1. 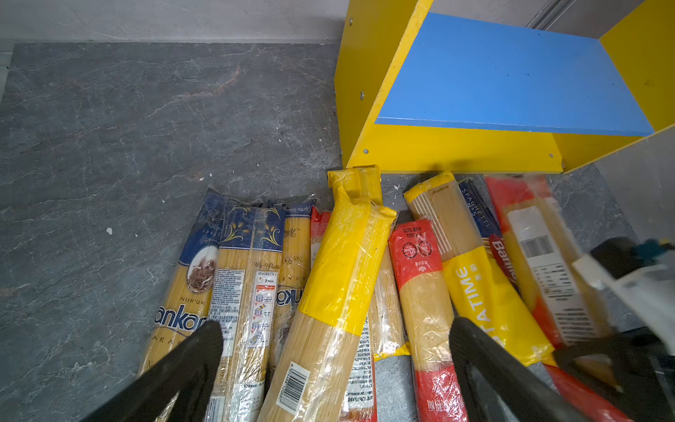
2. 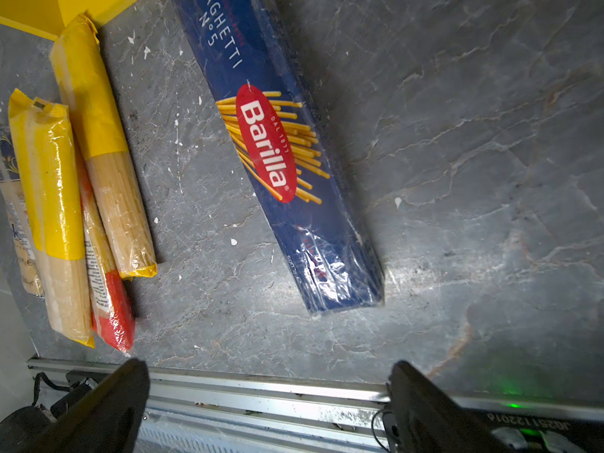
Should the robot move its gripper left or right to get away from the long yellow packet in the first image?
left
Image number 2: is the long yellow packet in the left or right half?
left
